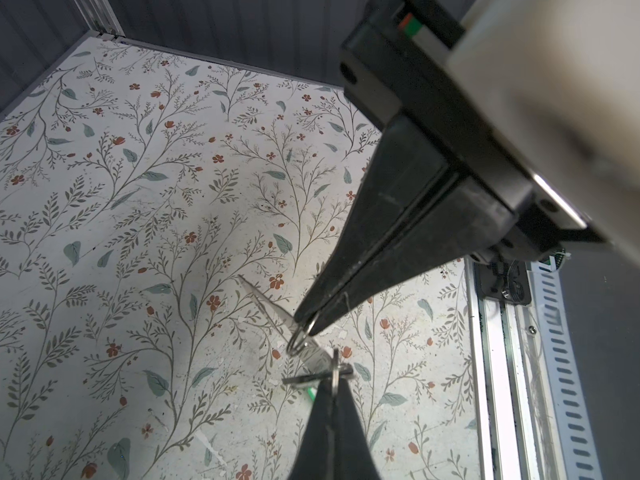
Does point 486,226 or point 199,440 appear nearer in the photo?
point 486,226

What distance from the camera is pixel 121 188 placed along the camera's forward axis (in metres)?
0.386

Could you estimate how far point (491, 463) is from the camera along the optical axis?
273 mm

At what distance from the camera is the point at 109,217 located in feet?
1.199

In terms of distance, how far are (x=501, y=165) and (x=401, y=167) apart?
27mm

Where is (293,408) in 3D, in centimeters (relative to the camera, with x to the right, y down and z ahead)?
(-2.7, 16.4, 28.3)

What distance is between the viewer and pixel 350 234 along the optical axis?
90 mm

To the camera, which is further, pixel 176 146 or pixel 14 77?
pixel 14 77

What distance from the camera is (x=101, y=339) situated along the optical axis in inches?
11.87

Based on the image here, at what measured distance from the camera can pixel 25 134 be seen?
415 millimetres

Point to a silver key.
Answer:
[266, 305]

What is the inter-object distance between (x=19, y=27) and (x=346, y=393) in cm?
71.5

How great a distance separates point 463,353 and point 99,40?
78.2cm

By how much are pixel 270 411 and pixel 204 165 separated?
1.068 feet

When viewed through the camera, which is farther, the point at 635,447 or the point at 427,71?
the point at 635,447

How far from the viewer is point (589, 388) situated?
1.007ft

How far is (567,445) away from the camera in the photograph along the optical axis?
28.0 cm

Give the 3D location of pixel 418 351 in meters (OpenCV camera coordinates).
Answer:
(0.117, 0.124, 0.315)
